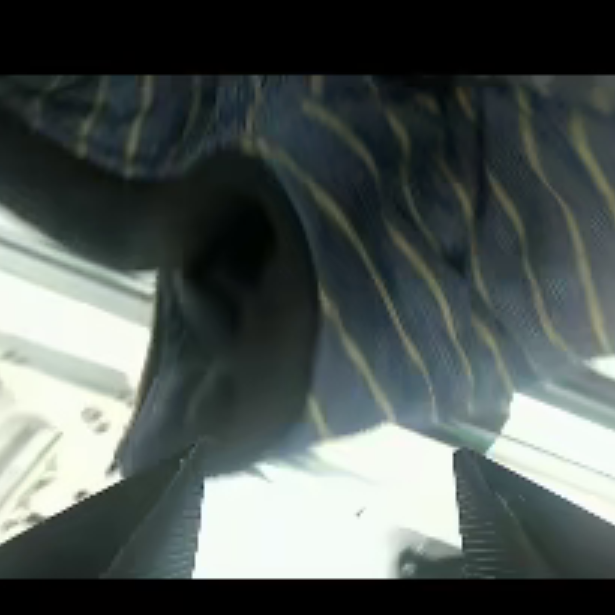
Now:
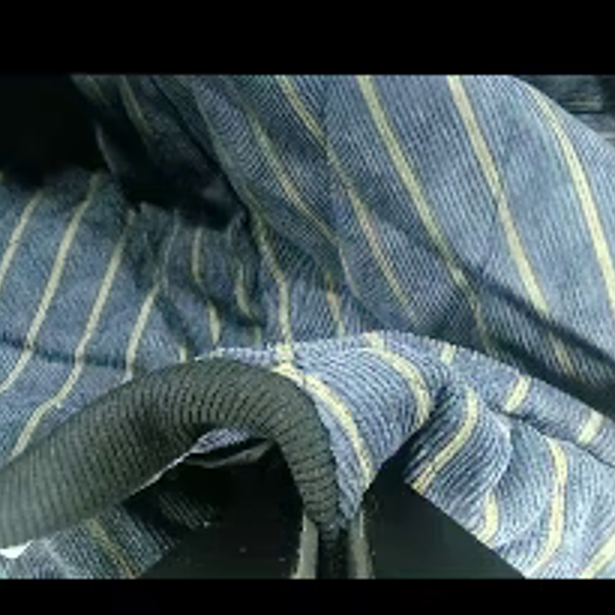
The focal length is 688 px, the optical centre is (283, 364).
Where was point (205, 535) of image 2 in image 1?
on the gripper
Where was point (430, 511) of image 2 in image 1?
on the gripper
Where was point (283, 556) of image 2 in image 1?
on the gripper
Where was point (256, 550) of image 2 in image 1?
on the gripper
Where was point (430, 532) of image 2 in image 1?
on the gripper
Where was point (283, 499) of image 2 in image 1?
on the gripper
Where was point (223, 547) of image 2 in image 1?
on the gripper
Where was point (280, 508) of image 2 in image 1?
on the gripper
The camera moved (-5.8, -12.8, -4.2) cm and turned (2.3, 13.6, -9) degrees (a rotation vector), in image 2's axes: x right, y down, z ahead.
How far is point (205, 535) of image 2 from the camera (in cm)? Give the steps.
Match in image 1: it moves with the camera, so can't triangulate
Depth by eye ~ 11.2 cm
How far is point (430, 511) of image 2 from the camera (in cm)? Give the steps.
Match in image 1: it moves with the camera, so can't triangulate
Depth by eye ~ 12.3 cm
